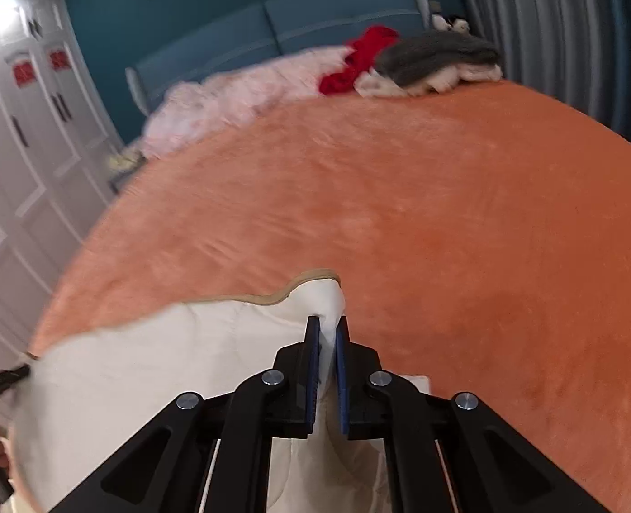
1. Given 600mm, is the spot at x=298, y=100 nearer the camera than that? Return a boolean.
false
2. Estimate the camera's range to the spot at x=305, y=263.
about 14.3in
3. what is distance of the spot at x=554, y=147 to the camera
about 14.8in
